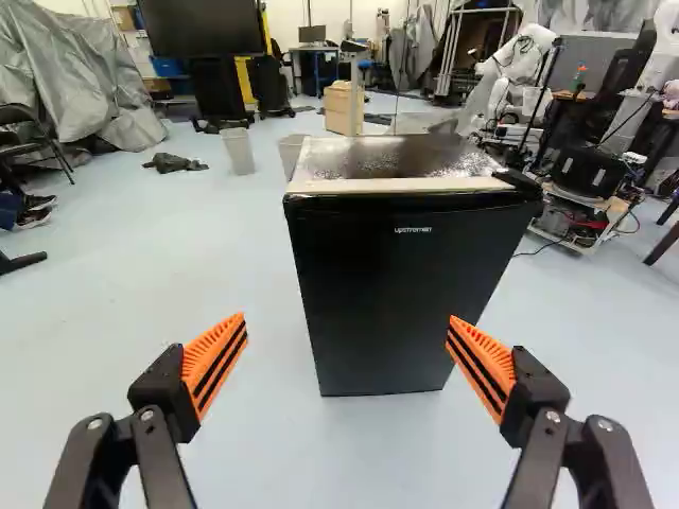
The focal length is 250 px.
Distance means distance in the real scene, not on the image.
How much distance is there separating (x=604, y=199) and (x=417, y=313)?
4.752 feet

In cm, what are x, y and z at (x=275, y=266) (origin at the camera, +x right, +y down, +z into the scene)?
(-44.0, 1.4, 148.2)

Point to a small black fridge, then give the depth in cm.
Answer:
(396, 286), 57.9 cm

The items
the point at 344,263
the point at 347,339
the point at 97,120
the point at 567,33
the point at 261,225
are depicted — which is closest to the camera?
the point at 344,263

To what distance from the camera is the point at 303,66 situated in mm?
6339

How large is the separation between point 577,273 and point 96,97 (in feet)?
15.71

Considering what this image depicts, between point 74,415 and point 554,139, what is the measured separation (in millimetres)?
3689

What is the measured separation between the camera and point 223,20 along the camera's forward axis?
9.449 ft

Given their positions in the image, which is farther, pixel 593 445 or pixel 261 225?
pixel 261 225

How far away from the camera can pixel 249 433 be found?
83.4 cm

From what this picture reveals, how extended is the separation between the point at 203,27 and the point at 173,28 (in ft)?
1.30

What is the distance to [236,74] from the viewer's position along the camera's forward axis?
11.798 feet

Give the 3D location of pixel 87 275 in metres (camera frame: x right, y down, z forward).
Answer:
(-1.527, 0.064, 1.437)

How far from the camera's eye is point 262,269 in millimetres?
1461

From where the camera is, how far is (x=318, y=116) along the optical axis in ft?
15.83

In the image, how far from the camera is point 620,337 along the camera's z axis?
44.76 inches

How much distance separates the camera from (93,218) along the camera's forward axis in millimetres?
1944

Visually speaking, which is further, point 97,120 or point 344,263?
point 97,120
